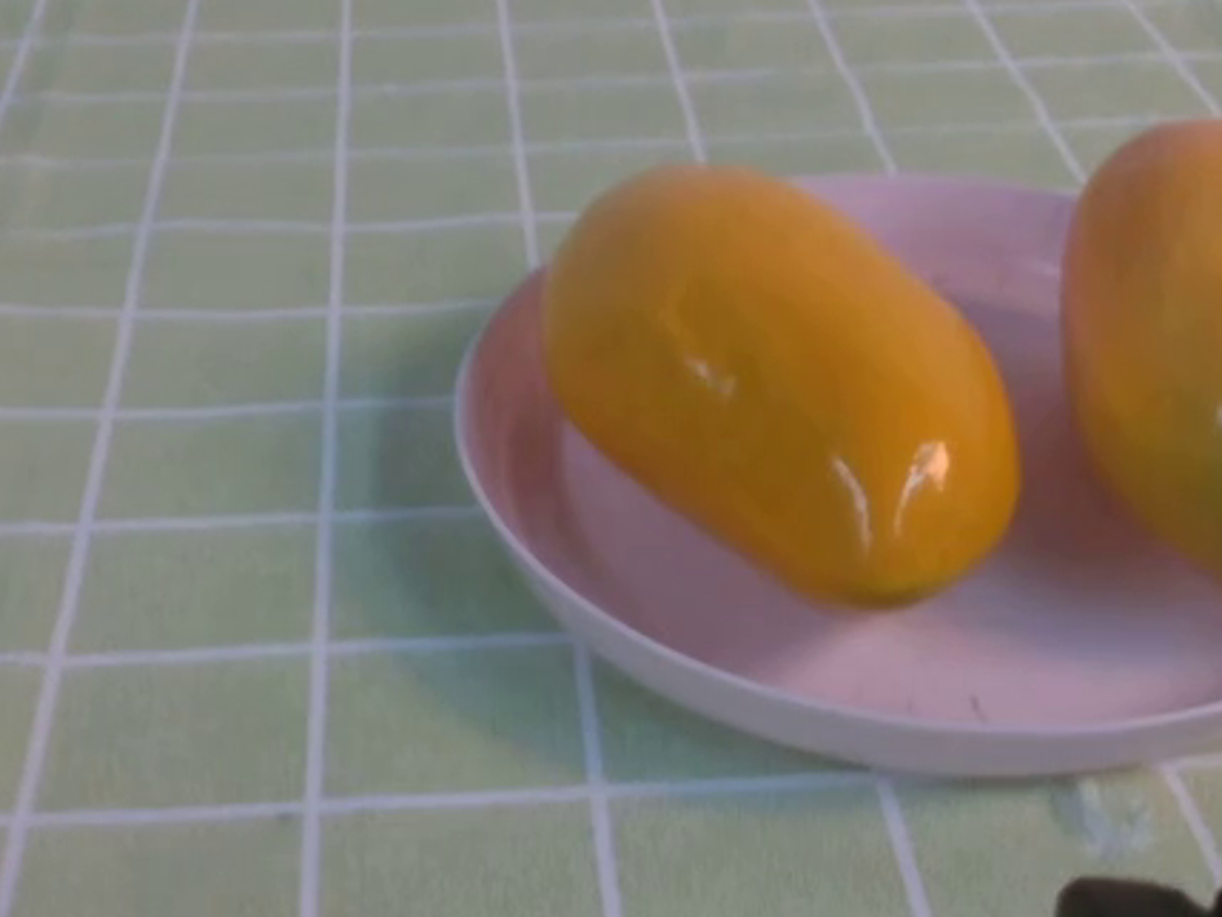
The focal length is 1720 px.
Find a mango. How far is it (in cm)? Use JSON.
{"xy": [799, 394], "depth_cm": 29.4}
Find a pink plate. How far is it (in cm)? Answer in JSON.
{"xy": [1083, 650], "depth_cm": 31.6}
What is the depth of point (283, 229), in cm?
44.1
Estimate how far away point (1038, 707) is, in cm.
30.6
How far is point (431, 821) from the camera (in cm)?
28.9
